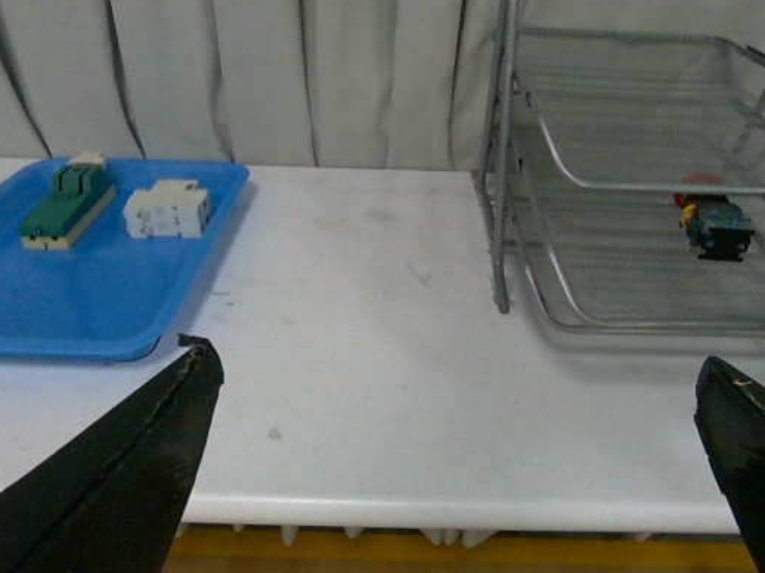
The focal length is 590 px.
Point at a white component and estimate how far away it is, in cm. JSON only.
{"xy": [166, 208], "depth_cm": 61.1}
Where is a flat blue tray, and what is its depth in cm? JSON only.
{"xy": [12, 294], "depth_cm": 53.6}
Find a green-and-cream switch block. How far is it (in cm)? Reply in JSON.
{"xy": [67, 200], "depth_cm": 64.0}
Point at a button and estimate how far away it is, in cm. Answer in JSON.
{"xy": [712, 225], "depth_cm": 51.8}
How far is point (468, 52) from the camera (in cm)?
66.1
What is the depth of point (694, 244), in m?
0.55
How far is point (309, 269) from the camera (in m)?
0.58
